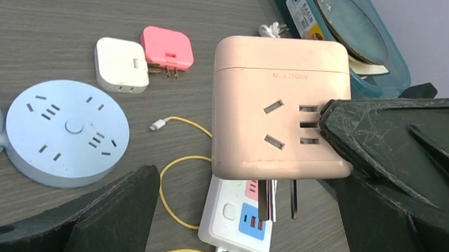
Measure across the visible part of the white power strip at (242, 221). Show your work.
Actual span: about 8.1 cm
Edge pixels: (202, 215), (271, 226)
Span in pixels = sqrt((271 - 202)^2 + (226 - 215)^2) = 70 px
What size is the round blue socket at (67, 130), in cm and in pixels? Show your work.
Actual span: about 10.3 cm
Edge pixels: (67, 80), (67, 187)
Span in pixels = 187 - 80 = 107 px
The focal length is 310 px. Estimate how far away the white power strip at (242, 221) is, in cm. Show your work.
Depth = focal length * actual span / span in pixels = 310 * 8.1 / 70 = 35.9 cm
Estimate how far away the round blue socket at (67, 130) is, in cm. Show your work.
Depth = focal length * actual span / span in pixels = 310 * 10.3 / 107 = 29.8 cm
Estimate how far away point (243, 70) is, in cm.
11.8
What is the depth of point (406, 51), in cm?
73.0
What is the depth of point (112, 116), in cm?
31.0
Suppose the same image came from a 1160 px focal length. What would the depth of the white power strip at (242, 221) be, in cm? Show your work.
Depth = focal length * actual span / span in pixels = 1160 * 8.1 / 70 = 134.2 cm
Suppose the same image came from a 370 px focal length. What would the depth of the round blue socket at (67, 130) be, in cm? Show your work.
Depth = focal length * actual span / span in pixels = 370 * 10.3 / 107 = 35.6 cm
